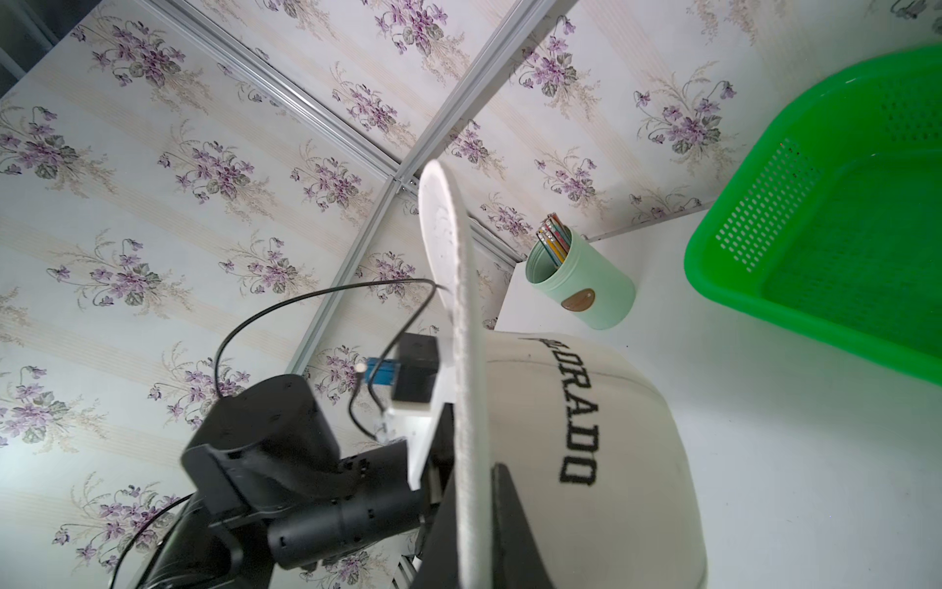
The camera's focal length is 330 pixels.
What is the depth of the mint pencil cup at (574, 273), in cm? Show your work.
Real size: about 18.2 cm
Edges: (534, 245), (627, 311)
Apparent size = sqrt((627 - 534)^2 + (311 - 245)^2) = 114 px
Distance = focal length * real size / apparent size = 330 * 18.2 / 114 = 52.7 cm
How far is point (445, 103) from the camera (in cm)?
54.4
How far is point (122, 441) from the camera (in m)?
0.540
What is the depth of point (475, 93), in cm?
49.4
